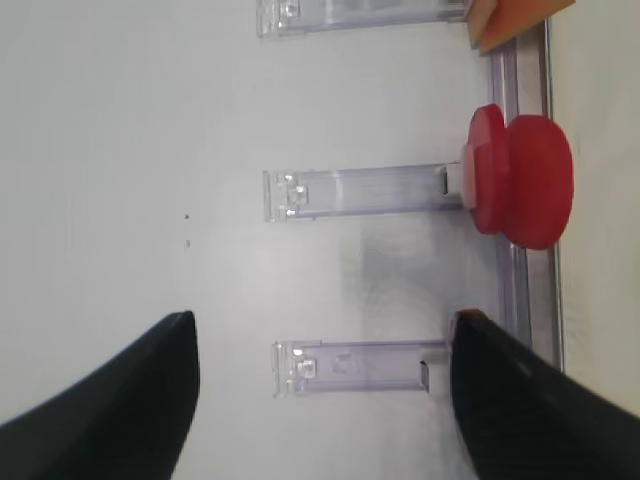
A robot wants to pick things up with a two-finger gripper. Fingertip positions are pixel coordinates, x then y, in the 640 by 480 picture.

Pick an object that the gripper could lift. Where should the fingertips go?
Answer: [[448, 200], [525, 143]]

